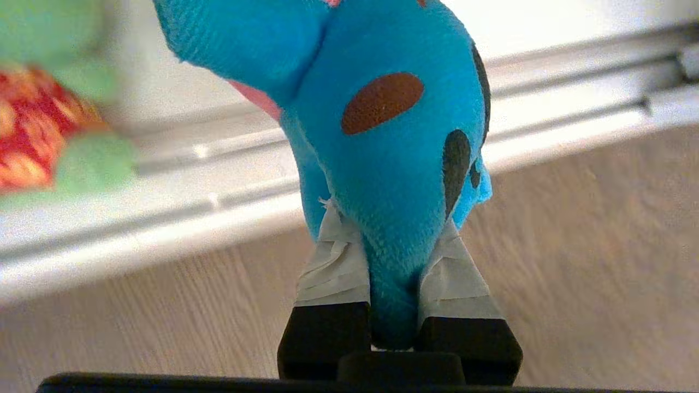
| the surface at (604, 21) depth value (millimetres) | 382 |
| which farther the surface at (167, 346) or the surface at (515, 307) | surface at (515, 307) |
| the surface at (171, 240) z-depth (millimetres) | 291 |
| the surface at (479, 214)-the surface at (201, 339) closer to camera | surface at (201, 339) |
